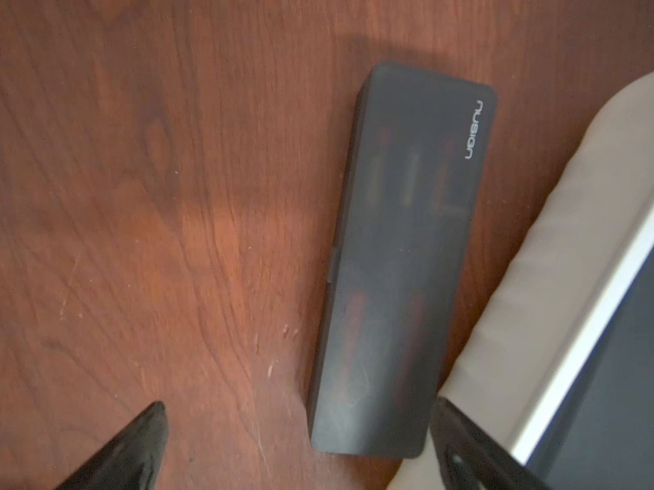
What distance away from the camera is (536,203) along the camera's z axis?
192 mm

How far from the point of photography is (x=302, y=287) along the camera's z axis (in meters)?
0.17

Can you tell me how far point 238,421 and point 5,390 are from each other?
0.14 metres

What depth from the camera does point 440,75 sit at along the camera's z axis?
14.7 cm

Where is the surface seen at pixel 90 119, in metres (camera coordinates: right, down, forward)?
(-0.128, -0.064, 0.139)

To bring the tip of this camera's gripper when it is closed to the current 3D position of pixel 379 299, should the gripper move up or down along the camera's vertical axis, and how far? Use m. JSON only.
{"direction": "up", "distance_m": 0.024}

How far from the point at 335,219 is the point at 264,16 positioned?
112 mm

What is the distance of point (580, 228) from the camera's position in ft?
0.51

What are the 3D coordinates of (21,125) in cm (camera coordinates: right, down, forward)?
(-16.3, -6.0, 13.3)

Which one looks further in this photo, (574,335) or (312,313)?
(312,313)

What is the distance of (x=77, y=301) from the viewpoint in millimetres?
146

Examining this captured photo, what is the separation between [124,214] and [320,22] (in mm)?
150

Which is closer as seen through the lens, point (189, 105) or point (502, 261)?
point (189, 105)

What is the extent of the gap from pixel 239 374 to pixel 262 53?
178 mm

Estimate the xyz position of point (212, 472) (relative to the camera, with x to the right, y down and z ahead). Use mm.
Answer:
(-75, 139, 170)

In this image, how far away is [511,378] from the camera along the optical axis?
5.62 inches

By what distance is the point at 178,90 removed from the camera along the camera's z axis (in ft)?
0.48

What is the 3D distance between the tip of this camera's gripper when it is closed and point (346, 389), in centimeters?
6.7

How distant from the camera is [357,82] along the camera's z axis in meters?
0.16

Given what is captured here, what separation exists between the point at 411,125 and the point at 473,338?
0.12 meters

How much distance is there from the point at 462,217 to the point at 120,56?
0.658 feet

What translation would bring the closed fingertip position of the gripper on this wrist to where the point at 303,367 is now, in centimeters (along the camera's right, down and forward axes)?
(-0.6, 2.1, 8.1)

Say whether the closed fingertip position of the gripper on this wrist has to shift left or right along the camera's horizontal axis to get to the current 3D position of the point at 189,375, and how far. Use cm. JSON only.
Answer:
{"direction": "left", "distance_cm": 7.6}

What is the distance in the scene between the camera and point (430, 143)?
149 millimetres

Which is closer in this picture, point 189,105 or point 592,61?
point 189,105
